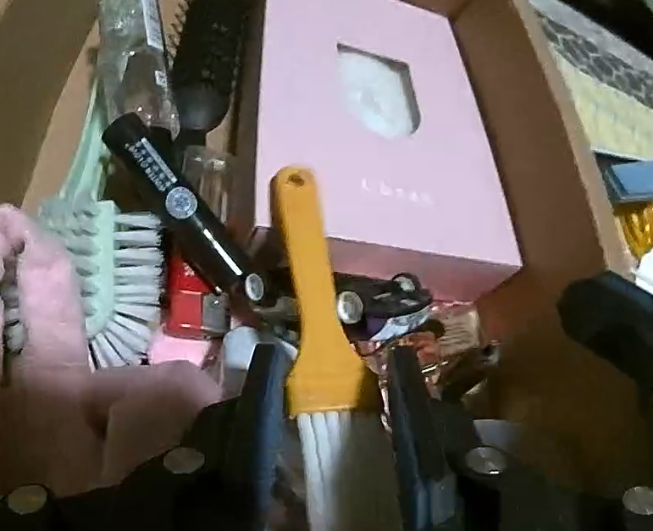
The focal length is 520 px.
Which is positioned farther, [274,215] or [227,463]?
[274,215]

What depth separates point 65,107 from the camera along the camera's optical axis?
8.31 inches

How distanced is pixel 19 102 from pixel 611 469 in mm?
244

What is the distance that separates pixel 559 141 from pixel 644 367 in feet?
0.389

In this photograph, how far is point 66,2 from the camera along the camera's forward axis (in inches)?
6.99

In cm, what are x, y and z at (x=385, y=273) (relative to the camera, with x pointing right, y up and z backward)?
(2.3, -0.3, -20.1)

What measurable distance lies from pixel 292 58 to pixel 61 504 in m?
0.197

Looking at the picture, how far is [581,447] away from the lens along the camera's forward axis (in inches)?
6.49

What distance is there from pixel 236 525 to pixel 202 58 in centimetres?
22.2

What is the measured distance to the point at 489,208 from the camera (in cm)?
21.6

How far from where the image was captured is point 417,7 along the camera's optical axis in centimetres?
27.8

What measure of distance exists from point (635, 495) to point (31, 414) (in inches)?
5.12

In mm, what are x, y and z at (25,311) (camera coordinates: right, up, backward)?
(-80, -13, -123)

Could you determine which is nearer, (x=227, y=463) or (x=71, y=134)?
(x=227, y=463)

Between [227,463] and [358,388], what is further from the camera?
[358,388]

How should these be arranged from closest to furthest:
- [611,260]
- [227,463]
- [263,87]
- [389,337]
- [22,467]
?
[227,463] < [22,467] < [389,337] < [611,260] < [263,87]

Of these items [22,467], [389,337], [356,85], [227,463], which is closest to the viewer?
[227,463]

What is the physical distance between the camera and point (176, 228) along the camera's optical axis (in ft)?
0.561

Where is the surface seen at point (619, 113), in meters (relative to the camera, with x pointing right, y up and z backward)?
(0.277, 0.140, -0.423)

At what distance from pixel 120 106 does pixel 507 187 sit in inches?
6.70

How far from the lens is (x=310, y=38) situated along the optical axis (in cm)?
22.7

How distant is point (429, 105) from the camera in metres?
0.237

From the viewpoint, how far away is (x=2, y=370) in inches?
4.51
